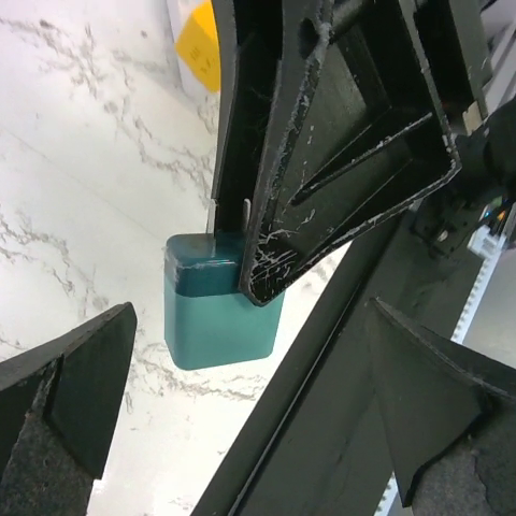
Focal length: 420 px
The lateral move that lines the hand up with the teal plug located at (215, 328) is 1.2 cm left.
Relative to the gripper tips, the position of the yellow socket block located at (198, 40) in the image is higher.
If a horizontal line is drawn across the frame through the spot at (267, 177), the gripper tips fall below it.
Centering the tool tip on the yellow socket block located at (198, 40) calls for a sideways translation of 4.6 cm left.
